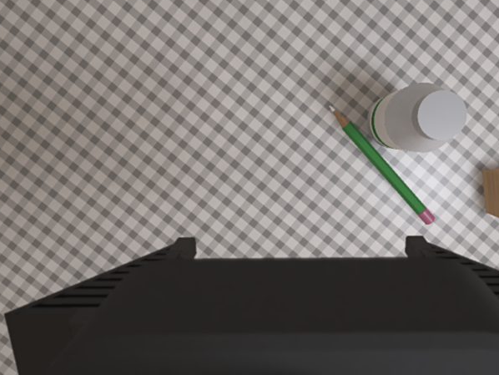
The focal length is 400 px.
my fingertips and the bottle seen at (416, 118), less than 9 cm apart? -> no
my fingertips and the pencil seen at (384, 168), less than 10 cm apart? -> no
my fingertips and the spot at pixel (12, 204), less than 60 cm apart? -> yes
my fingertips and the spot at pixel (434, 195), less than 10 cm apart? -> no
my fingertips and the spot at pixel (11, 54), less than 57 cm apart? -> yes
